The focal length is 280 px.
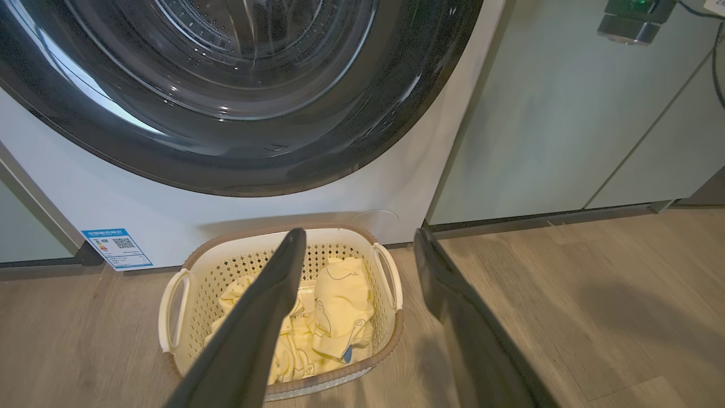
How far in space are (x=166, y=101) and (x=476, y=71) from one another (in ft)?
1.25

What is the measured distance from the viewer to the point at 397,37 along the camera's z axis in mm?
288

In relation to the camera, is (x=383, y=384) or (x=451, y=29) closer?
(x=451, y=29)

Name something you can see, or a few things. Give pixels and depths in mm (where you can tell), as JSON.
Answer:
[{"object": "round black washing machine door", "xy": [238, 85], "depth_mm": 348}, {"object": "clothes", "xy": [340, 300], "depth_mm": 433}, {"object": "basket", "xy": [173, 306], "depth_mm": 362}, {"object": "green light", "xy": [640, 2]}]

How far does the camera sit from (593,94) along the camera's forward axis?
16.78 inches

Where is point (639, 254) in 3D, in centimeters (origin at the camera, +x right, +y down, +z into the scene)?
(72.8, 14.8, 69.9)

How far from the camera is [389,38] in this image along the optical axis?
289 millimetres

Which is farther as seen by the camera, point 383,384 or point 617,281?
point 617,281

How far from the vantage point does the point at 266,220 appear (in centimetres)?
48.0

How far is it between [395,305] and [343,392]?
7.24 inches

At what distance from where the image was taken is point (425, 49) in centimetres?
28.9

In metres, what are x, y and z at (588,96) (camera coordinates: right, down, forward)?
(0.359, -0.163, 0.427)

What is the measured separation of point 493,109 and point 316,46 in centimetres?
26.5

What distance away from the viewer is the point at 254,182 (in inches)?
14.57

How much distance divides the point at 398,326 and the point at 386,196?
0.22m

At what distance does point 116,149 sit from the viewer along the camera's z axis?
307mm

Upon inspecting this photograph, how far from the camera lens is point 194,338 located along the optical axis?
1.223 feet
